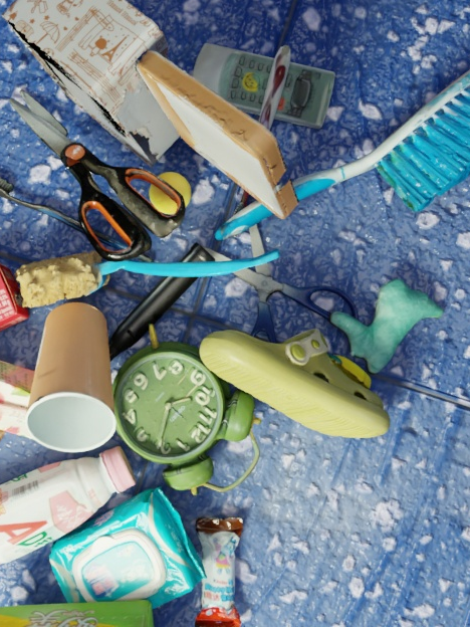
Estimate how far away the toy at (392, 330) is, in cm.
86.0
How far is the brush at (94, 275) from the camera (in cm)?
84.8
